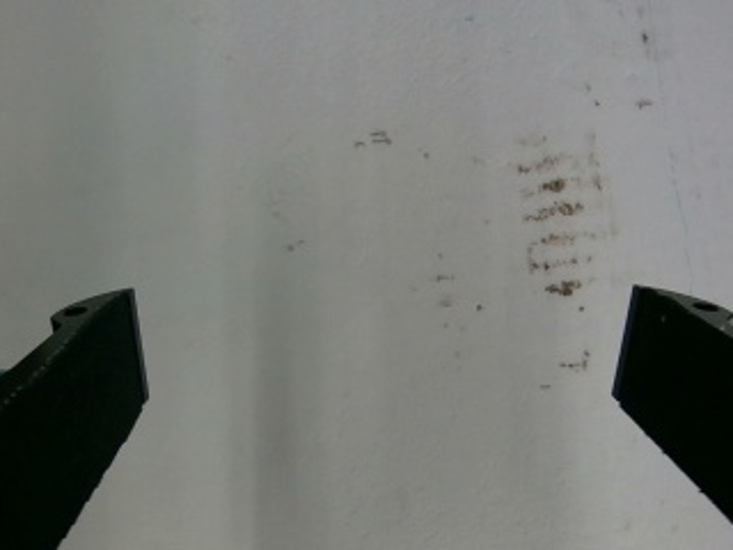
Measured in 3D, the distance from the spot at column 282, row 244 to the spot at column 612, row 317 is 0.149 metres.
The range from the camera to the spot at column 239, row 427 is 0.193 metres.
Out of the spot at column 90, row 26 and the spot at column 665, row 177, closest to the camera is the spot at column 90, row 26.
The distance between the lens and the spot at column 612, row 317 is 0.229 metres.
